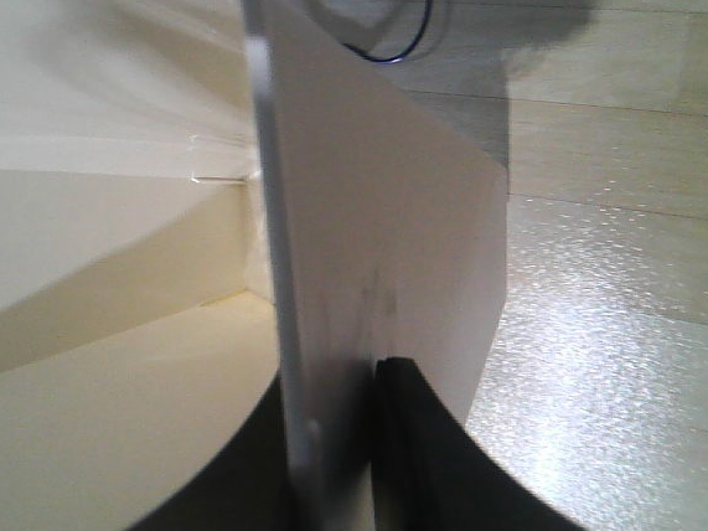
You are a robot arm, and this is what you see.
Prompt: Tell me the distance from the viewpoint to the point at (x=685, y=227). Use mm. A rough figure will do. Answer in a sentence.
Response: The depth is 736mm.

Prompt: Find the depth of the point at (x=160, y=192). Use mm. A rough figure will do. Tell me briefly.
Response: About 467mm.

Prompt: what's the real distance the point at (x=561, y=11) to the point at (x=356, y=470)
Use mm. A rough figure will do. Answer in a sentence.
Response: My estimate is 828mm.

